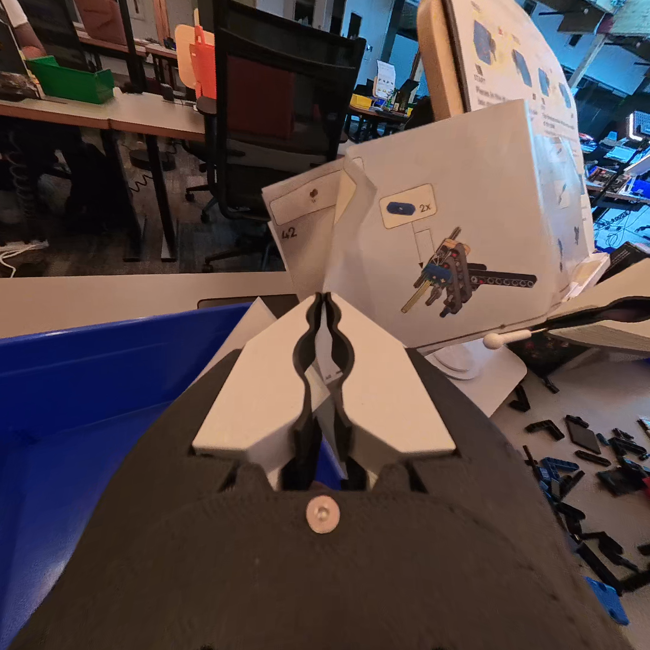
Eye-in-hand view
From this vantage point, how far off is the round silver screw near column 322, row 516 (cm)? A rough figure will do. ~5 centimetres.
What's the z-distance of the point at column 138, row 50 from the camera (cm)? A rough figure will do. ~252 centimetres.
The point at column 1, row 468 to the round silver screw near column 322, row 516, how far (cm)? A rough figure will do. ~29 centimetres.
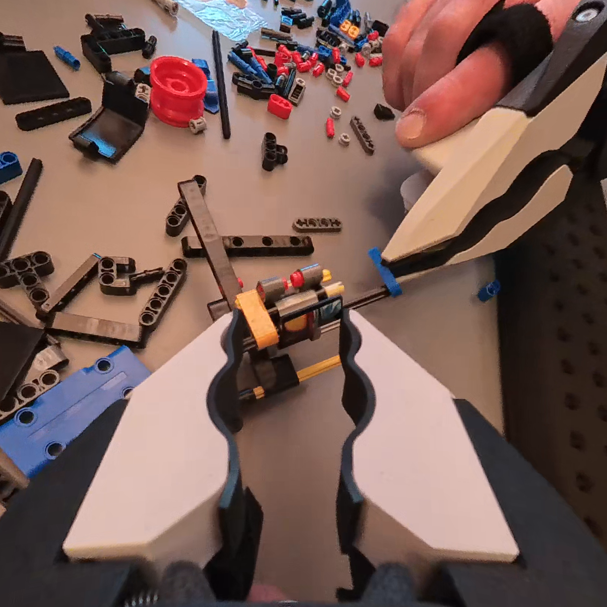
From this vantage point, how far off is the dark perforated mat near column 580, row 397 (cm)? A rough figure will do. ~22 centimetres.
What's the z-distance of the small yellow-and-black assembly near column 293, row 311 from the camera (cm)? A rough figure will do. ~15 centimetres.
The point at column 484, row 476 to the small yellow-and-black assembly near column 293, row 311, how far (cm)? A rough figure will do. ~9 centimetres.
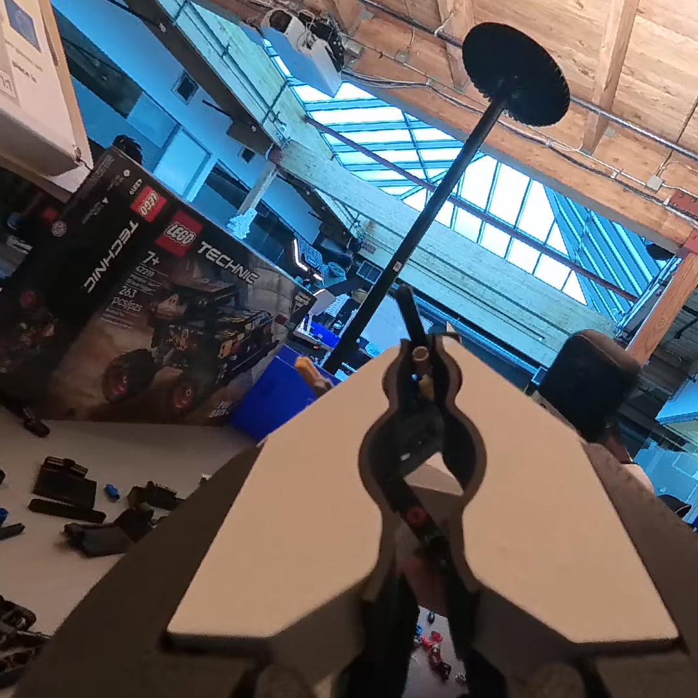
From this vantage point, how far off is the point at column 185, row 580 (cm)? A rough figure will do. ~7 centimetres.
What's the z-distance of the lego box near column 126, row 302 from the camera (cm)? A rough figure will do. ~41 centimetres.
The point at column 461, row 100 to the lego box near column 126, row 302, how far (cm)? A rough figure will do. ~492 centimetres.
